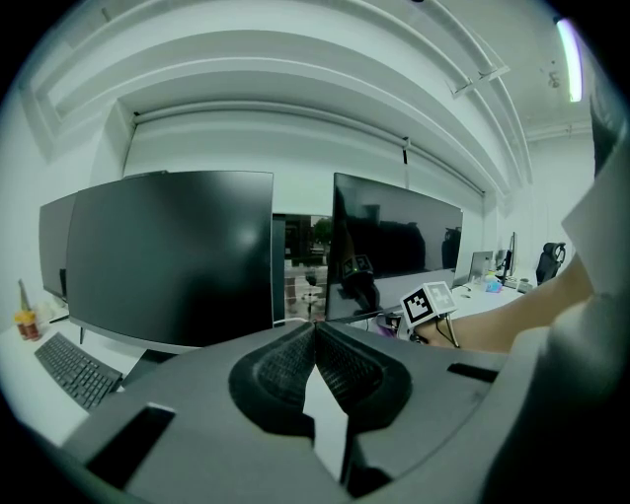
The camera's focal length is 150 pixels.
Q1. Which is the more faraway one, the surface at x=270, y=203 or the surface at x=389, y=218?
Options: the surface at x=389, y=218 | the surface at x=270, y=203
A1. the surface at x=389, y=218

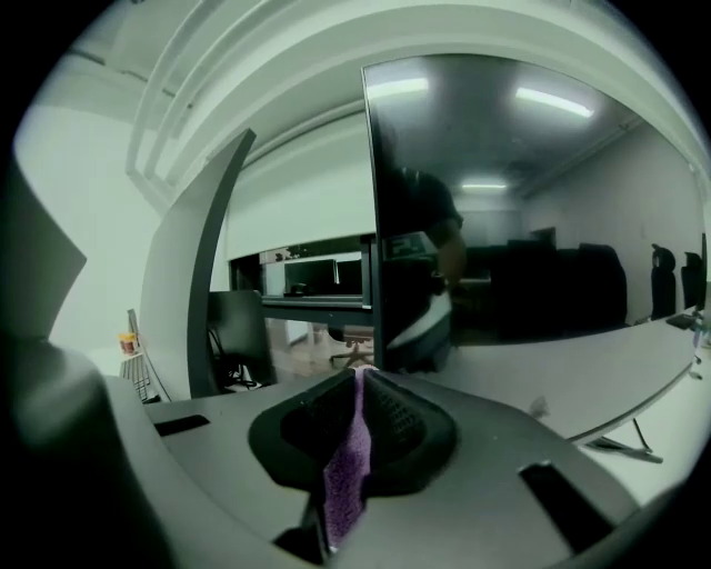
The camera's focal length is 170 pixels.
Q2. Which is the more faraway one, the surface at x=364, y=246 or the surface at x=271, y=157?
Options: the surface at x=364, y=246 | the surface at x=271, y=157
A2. the surface at x=271, y=157

